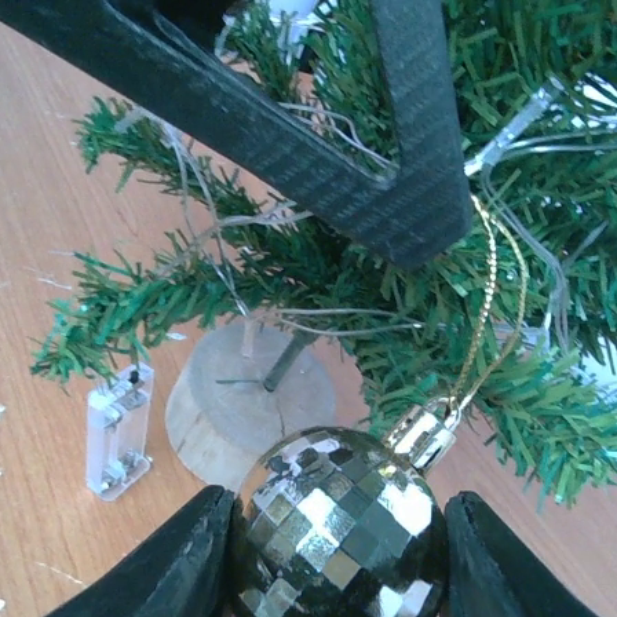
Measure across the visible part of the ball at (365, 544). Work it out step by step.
True size ~ 3.4 cm
Opposite edges: (230, 541), (447, 546)
Apparent size = sqrt((447 - 230)**2 + (546 - 541)**2) = 217 px
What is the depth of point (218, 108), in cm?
7.9
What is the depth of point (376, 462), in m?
0.088
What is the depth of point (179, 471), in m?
0.315
